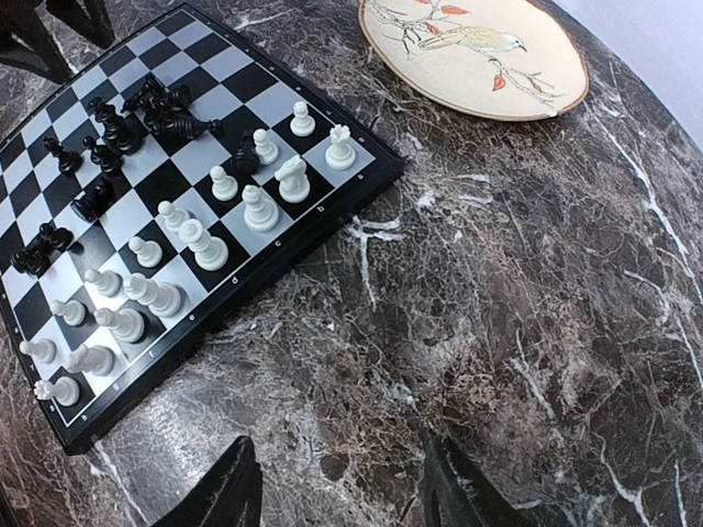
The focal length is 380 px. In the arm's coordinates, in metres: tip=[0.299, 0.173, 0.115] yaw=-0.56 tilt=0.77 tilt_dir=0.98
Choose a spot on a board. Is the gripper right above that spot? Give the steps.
Board: pixel (240, 87)
Where the gripper would land: (338, 422)
Gap right in the picture ≈ -0.071 m
Gap up in the picture ≈ 0.220 m
Picture right, in the arm's axes = (cos(yaw), sin(yaw)) = (cos(-0.56), sin(-0.56)) = (0.847, -0.531)
Picture up, in the arm's axes = (-sin(yaw), cos(yaw)) = (0.531, 0.847)
Move = gap right × picture right + gap up × picture up = -0.071 × (0.847, -0.531) + 0.220 × (0.531, 0.847) = (0.057, 0.224) m
Target = tip + move = (0.299, 0.173) + (0.057, 0.224) = (0.356, 0.397) m
Length of the move = √(0.057² + 0.224²) = 0.231 m
Lined up (within 0.02 m)? 0.231 ≥ 0.02, so no
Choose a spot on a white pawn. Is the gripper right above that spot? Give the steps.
White pawn: pixel (147, 251)
Where the gripper would land: (338, 422)
Gap right in the picture ≈ -0.109 m
Gap up in the picture ≈ 0.090 m
Picture right, in the arm's axes = (cos(yaw), sin(yaw)) = (cos(-0.56), sin(-0.56)) = (0.847, -0.531)
Picture up, in the arm's axes = (-sin(yaw), cos(yaw)) = (0.531, 0.847)
Move = gap right × picture right + gap up × picture up = -0.109 × (0.847, -0.531) + 0.090 × (0.531, 0.847) = (-0.045, 0.134) m
Target = tip + move = (0.299, 0.173) + (-0.045, 0.134) = (0.254, 0.307) m
Length of the move = √((-0.045)² + 0.134²) = 0.141 m
Lined up (within 0.02 m)? 0.141 ≥ 0.02, so no
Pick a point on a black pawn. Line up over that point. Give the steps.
Black pawn: pixel (69, 159)
Where the gripper would land: (338, 422)
Gap right in the picture ≈ -0.195 m
Gap up in the picture ≈ 0.163 m
Picture right, in the arm's axes = (cos(yaw), sin(yaw)) = (cos(-0.56), sin(-0.56)) = (0.847, -0.531)
Picture up, in the arm's axes = (-sin(yaw), cos(yaw)) = (0.531, 0.847)
Move = gap right × picture right + gap up × picture up = -0.195 × (0.847, -0.531) + 0.163 × (0.531, 0.847) = (-0.079, 0.242) m
Target = tip + move = (0.299, 0.173) + (-0.079, 0.242) = (0.220, 0.415) m
Length of the move = √((-0.079)² + 0.242²) = 0.255 m
Lined up already (within 0.02 m)? 0.255 ≥ 0.02, so no
